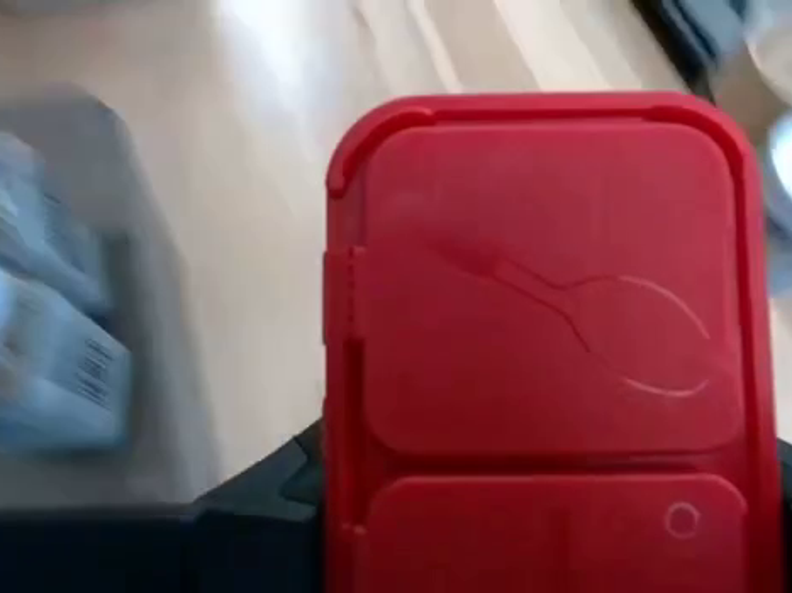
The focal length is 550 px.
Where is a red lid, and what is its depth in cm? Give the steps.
Pixel: (545, 288)
Edges: (326, 353), (769, 350)
Size in the image = √((769 - 326)² + (353 - 350)²) = 443 px
True size ≈ 4.7 cm
Distance = focal length · true size / size in the image = 550 · 4.7 / 443 = 5.8 cm
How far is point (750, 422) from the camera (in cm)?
5.8
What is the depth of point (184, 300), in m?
0.261
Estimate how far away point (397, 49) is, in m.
0.342
